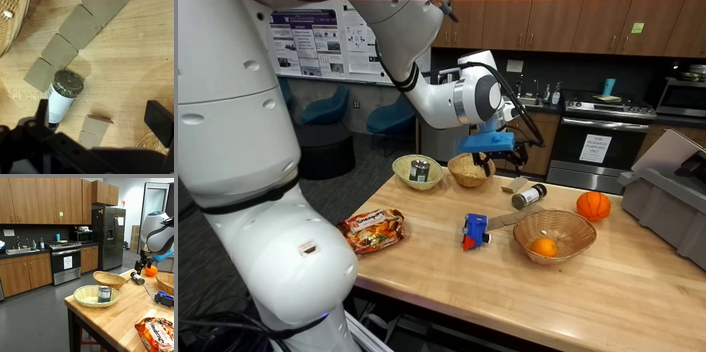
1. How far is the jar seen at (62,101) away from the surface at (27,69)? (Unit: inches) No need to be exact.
4
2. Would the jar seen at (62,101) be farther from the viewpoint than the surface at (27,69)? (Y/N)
N.
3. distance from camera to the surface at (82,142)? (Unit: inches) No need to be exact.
15
